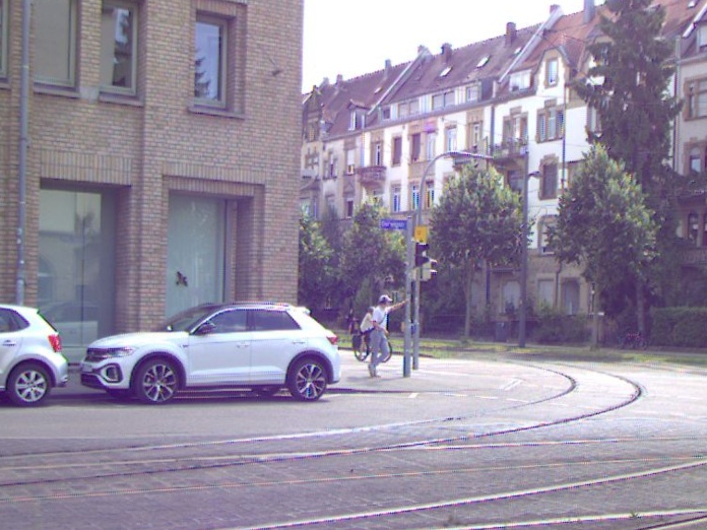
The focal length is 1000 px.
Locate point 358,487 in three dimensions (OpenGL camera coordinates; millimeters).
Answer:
(37, -1721, -7954)

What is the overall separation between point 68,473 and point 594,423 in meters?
7.48

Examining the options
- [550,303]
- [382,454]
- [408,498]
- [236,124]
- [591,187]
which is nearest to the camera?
[408,498]

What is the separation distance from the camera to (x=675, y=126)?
57595 mm

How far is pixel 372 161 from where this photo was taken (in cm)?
7914

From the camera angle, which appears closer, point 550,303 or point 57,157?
point 57,157

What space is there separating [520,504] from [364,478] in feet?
4.81

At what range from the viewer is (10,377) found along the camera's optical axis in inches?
546

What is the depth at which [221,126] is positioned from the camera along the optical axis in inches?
803

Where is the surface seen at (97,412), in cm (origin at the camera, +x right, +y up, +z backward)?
(-323, -179, -1245)

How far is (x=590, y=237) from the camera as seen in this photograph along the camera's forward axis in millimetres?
43574

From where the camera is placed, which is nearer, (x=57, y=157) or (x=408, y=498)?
(x=408, y=498)

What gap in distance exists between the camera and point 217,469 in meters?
8.67

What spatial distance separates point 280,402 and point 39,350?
352 centimetres

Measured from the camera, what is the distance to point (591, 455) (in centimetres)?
1009

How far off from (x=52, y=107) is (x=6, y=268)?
3045 millimetres

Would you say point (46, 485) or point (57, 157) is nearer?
point (46, 485)

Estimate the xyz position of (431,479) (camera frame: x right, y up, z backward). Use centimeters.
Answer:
(67, -178, -854)

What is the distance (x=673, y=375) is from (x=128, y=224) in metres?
13.2

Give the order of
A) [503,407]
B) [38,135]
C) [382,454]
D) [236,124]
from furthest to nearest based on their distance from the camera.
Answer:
1. [236,124]
2. [38,135]
3. [503,407]
4. [382,454]

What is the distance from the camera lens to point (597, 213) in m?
41.9

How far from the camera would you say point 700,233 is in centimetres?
5905

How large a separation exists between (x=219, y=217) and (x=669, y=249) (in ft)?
121
